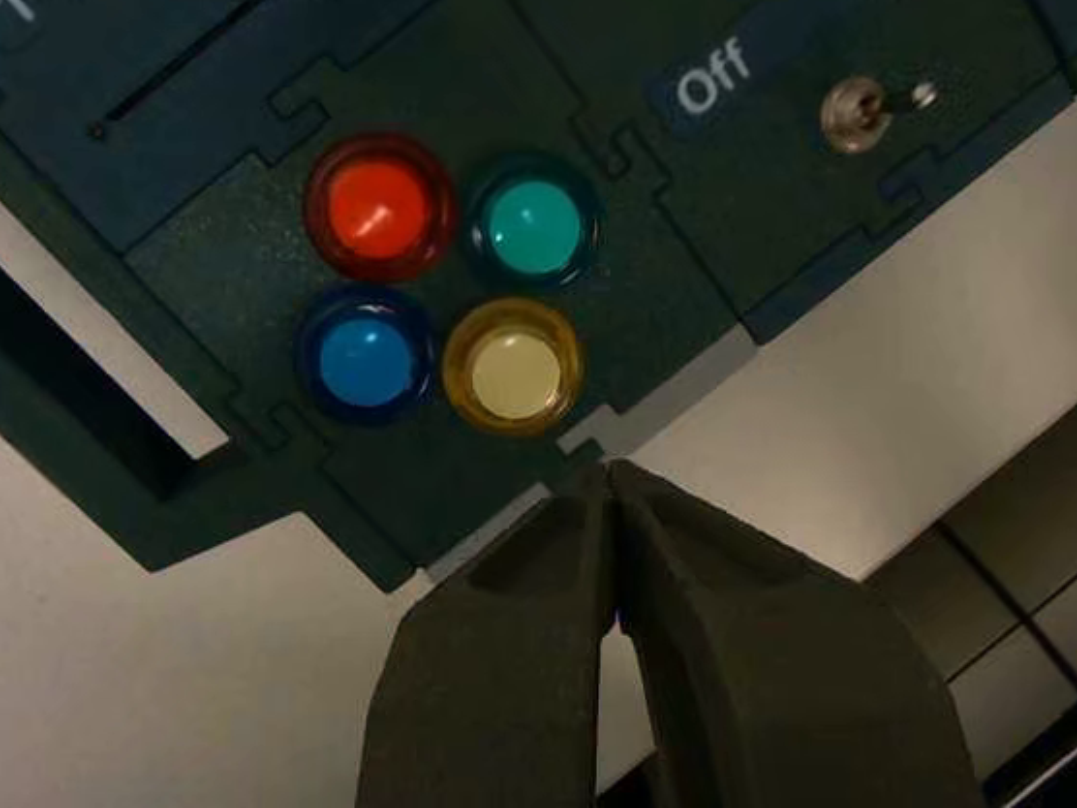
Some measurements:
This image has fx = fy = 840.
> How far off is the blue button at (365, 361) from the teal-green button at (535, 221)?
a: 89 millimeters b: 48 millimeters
b: 48 millimeters
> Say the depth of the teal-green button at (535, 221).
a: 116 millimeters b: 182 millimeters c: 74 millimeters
b: 182 millimeters
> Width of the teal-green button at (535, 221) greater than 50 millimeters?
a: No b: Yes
a: No
